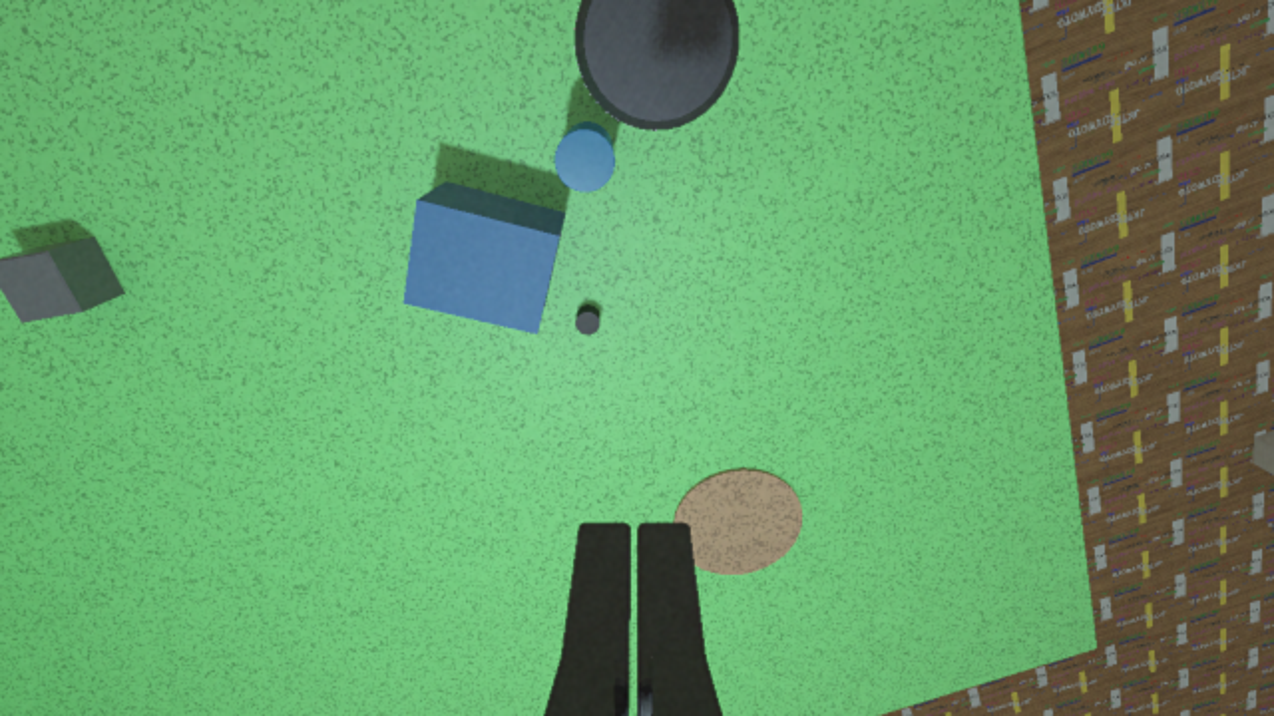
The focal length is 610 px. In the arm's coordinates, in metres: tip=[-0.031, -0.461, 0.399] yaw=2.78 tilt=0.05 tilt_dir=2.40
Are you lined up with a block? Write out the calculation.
Block: pixel (482, 257)
Spot straight below the gripper: (611, 209)
Offset right in the image ≈ -0.070 m
Offset up in the image ≈ -0.014 m
Image right, in the arm's axes = (cos(yaw), sin(yaw)) = (cos(2.78), sin(2.78)) = (-0.935, 0.354)
Image up, in the arm's axes = (-sin(yaw), cos(yaw)) = (-0.354, -0.935)
Move = offset right * image right + offset up * image up = -0.070 * (-0.935, 0.354) + (-0.014) * (-0.354, -0.935) = (0.070, -0.012) m
New position = tip + move = (-0.031, -0.461) + (0.070, -0.012) = (0.039, -0.473) m
Distance to move = sqrt(0.070^2 + (-0.012)^2) = 0.071 m
Lined up (within 0.02 m)? 0.071 >= 0.02, so no
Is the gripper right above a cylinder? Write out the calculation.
Cylinder: pixel (586, 158)
Spot straight below the gripper: (611, 209)
Offset right in the image ≈ -0.013 m
Offset up in the image ≈ 0.038 m
Image right, in the arm's axes = (cos(yaw), sin(yaw)) = (cos(2.78), sin(2.78)) = (-0.935, 0.354)
Image up, in the arm's axes = (-sin(yaw), cos(yaw)) = (-0.354, -0.935)
Move = offset right * image right + offset up * image up = -0.013 * (-0.935, 0.354) + 0.038 * (-0.354, -0.935) = (-0.001, -0.040) m
New position = tip + move = (-0.031, -0.461) + (-0.001, -0.040) = (-0.032, -0.501) m
Distance to move = sqrt((-0.001)^2 + (-0.040)^2) = 0.040 m
Lined up (within 0.02 m)? 0.040 >= 0.02, so no
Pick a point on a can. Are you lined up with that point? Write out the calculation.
Can: pixel (657, 58)
Spot straight below the gripper: (611, 209)
Offset right in the image ≈ 0.017 m
Offset up in the image ≈ 0.081 m
Image right, in the arm's axes = (cos(yaw), sin(yaw)) = (cos(2.78), sin(2.78)) = (-0.935, 0.354)
Image up, in the arm's axes = (-sin(yaw), cos(yaw)) = (-0.354, -0.935)
Move = offset right * image right + offset up * image up = 0.017 * (-0.935, 0.354) + 0.081 * (-0.354, -0.935) = (-0.045, -0.070) m
New position = tip + move = (-0.031, -0.461) + (-0.045, -0.070) = (-0.076, -0.531) m
Distance to move = sqrt((-0.045)^2 + (-0.070)^2) = 0.083 m
Lined up (within 0.02 m)? 0.083 >= 0.02, so no
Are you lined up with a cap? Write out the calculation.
Cap: pixel (588, 321)
Spot straight below the gripper: (611, 209)
Offset right in the image ≈ -0.017 m
Offset up in the image ≈ -0.069 m
Image right, in the arm's axes = (cos(yaw), sin(yaw)) = (cos(2.78), sin(2.78)) = (-0.935, 0.354)
Image up, in the arm's axes = (-sin(yaw), cos(yaw)) = (-0.354, -0.935)
Move = offset right * image right + offset up * image up = -0.017 * (-0.935, 0.354) + (-0.069) * (-0.354, -0.935) = (0.040, 0.058) m
New position = tip + move = (-0.031, -0.461) + (0.040, 0.058) = (0.009, -0.403) m
Distance to move = sqrt(0.040^2 + 0.058^2) = 0.070 m
Lined up (within 0.02 m)? 0.070 >= 0.02, so no
